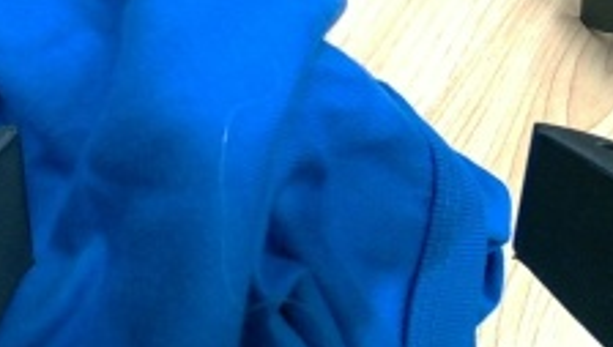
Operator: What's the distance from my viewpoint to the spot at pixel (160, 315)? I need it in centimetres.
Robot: about 7.1 cm
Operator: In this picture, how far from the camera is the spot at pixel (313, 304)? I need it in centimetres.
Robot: about 9.4 cm
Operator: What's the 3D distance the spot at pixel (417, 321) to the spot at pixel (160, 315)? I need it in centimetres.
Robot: about 5.8 cm
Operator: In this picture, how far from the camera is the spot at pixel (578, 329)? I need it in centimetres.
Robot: about 19.8 cm
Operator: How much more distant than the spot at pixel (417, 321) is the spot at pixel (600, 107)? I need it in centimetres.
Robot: about 12.2 cm
